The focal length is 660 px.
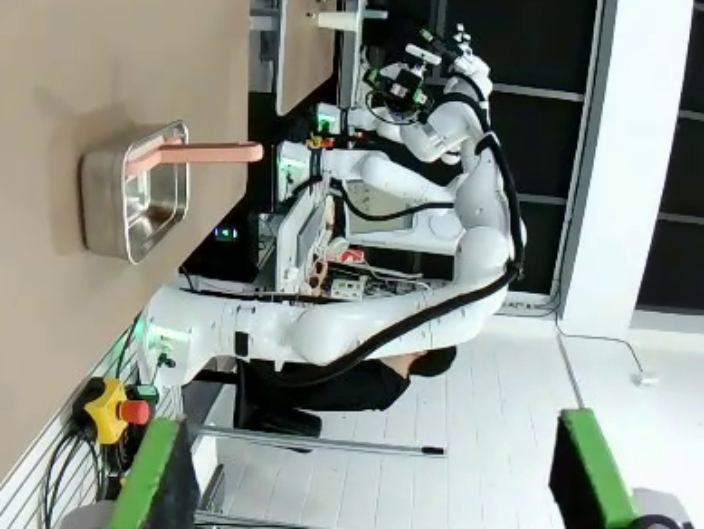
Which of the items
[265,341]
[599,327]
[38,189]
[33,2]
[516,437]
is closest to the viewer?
[33,2]

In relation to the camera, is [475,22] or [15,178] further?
[475,22]

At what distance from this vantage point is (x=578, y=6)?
4340mm

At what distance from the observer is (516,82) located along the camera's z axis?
4675 mm

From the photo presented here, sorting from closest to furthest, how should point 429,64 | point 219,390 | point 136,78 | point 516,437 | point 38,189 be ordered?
point 38,189 → point 136,78 → point 429,64 → point 219,390 → point 516,437

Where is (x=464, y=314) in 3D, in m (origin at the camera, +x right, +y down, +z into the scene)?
(0.206, 0.092, 1.193)

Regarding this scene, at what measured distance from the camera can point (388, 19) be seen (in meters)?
4.501

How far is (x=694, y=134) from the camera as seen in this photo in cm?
451.8

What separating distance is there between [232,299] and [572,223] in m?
4.206

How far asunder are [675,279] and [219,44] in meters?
5.036

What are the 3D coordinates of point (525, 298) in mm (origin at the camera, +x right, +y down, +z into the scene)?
(1448, 283, 5344)

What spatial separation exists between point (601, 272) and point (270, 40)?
374.7 cm

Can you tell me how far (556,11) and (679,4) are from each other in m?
0.917

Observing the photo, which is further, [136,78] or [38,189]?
[136,78]

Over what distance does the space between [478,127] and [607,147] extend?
362.8cm

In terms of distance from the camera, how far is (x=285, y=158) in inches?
88.94

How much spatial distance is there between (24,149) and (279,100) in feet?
5.155

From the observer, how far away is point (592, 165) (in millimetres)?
4595

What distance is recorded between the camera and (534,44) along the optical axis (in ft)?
14.840

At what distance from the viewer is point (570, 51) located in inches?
177.06

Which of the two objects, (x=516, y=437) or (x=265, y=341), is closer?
(x=265, y=341)

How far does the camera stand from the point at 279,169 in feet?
7.210

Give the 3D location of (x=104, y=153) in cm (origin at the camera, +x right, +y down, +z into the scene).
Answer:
(-24.3, -10.8, 60.6)
